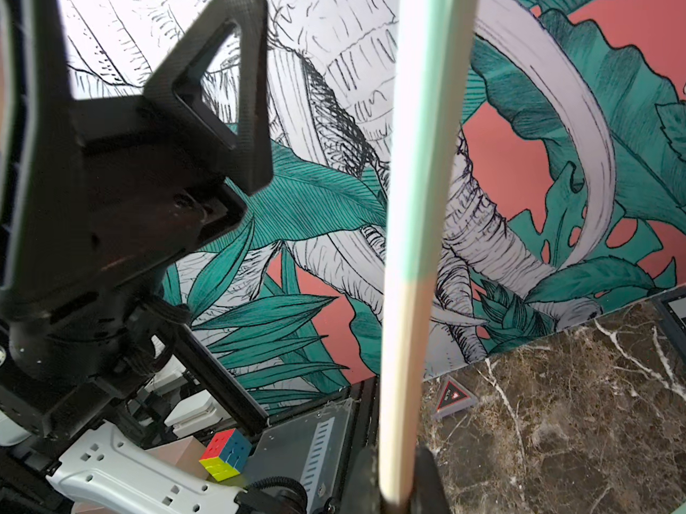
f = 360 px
Query: Compute the depth of the spot at (594, 183) in camera coordinates. I need it in millimetres.
Result: around 439 mm
Query: In this picture, how far from the camera is the spot at (372, 372) (millimetres)?
Result: around 660 mm
Query: Give me the depth of the spot at (548, 356). I need it in millimetres.
Result: around 462 mm
Query: Camera distance of the spot at (676, 51) (millimetres)?
Result: around 365 mm
Query: Estimate the distance that separates the spot at (439, 388) and the spot at (372, 372). I need it in millimetres.
Result: around 150 mm
Query: Give me the range from the camera to the spot at (157, 6). I need it in millimetres.
Result: around 470 mm
Query: Which has the lower depth value, the spot at (479, 445) or the spot at (439, 388)?
Result: the spot at (479, 445)
Query: What's the straight distance from the spot at (157, 6) over to the spot at (594, 183) (millimetres)?
Result: around 591 mm
